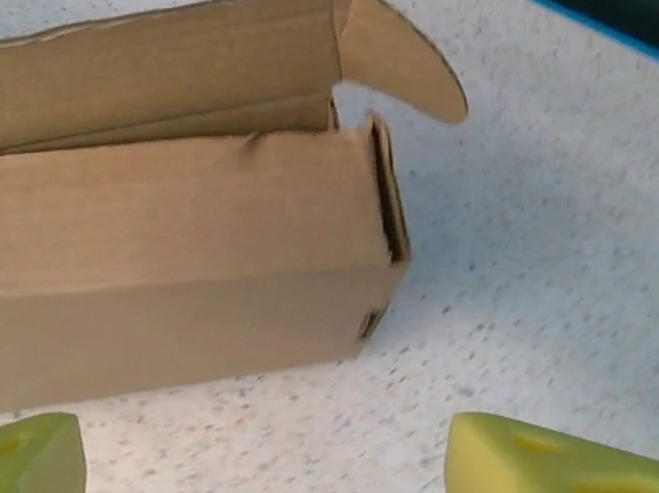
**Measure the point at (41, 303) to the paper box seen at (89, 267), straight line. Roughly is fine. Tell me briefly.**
Around 0.02 meters, point to point.

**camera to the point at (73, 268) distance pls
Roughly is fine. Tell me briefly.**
Estimated at 0.19 meters.

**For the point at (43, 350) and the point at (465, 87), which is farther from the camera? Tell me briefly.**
The point at (465, 87) sits farther back.

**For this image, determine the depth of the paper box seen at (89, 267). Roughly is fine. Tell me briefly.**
Its depth is about 0.19 meters.

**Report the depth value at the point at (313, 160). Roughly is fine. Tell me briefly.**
It's roughly 0.20 meters from the lens.

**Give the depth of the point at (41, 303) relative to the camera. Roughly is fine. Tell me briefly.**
Close to 0.19 meters.

